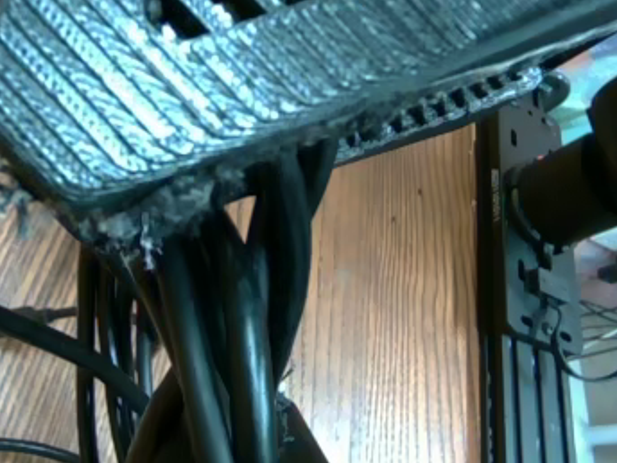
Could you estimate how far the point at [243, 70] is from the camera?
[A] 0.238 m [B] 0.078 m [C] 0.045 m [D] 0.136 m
C
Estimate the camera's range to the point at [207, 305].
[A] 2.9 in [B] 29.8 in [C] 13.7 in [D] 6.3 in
A
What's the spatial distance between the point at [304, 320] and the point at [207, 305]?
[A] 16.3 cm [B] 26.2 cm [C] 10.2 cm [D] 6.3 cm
B
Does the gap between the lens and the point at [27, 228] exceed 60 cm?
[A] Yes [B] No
B
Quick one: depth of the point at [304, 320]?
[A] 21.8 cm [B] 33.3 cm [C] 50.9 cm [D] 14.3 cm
B
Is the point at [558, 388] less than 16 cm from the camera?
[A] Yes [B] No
B
